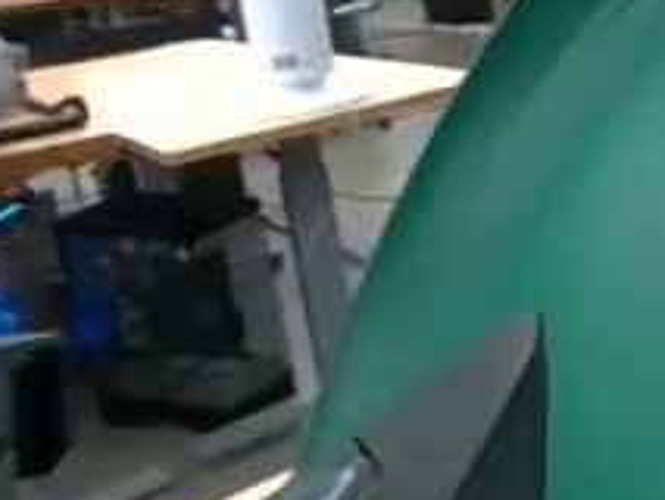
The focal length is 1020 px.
Can you estimate how far the point at <79, 379> is from the point at <597, 39> in metres?
Answer: Roughly 2.80 m.
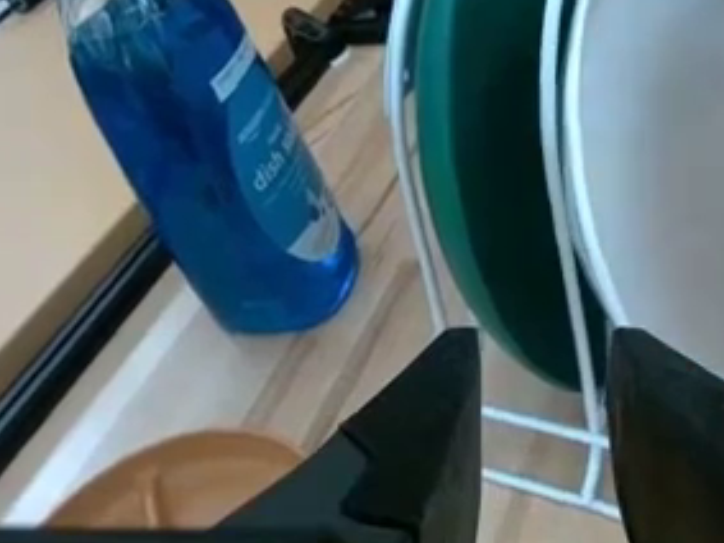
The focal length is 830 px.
Can you estimate how far the point at <34, 388> is from the point at <19, 416> in metres?
Answer: Roughly 0.02 m.
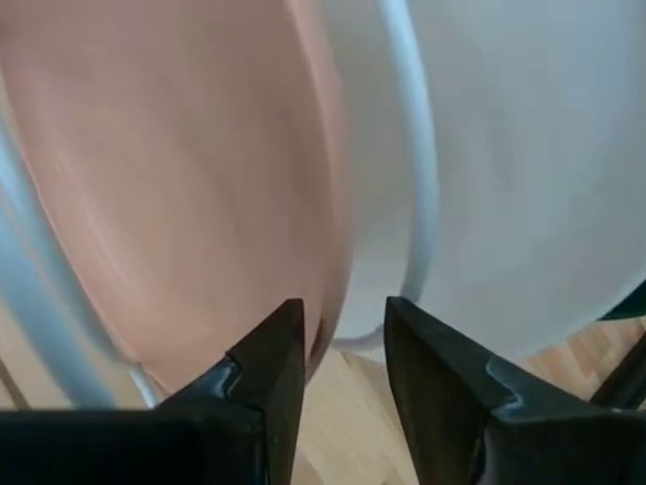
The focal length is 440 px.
Can you estimate how far the point at <521, 380> is from the point at <127, 399> in metres?
Answer: Roughly 0.21 m.
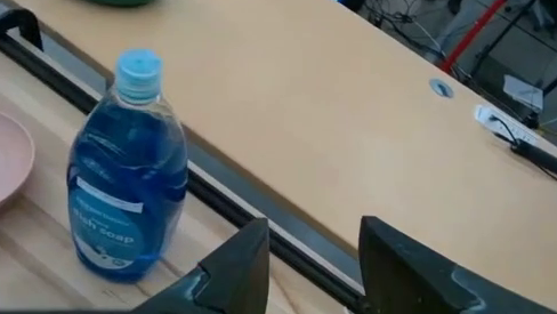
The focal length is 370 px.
Can you estimate how far the point at <379, 275> is from the point at <352, 143> in metres?
Answer: Roughly 0.65 m.
